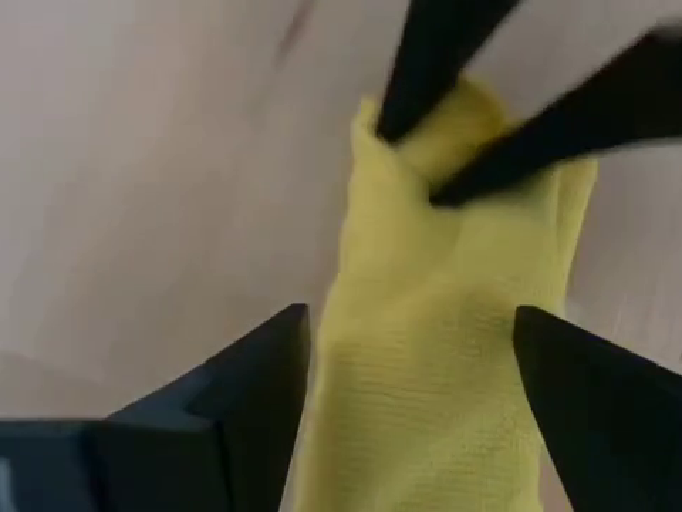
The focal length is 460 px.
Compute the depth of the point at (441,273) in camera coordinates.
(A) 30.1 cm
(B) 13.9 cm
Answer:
B
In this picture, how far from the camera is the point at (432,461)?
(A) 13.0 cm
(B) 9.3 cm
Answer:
A
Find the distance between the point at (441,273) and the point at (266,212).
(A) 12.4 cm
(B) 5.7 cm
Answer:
B
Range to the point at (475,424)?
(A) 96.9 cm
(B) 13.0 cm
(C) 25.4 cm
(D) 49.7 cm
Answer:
B
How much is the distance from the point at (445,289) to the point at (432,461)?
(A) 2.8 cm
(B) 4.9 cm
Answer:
B
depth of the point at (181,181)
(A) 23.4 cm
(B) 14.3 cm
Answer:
B
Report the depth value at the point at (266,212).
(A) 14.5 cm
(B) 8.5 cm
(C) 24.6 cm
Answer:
A
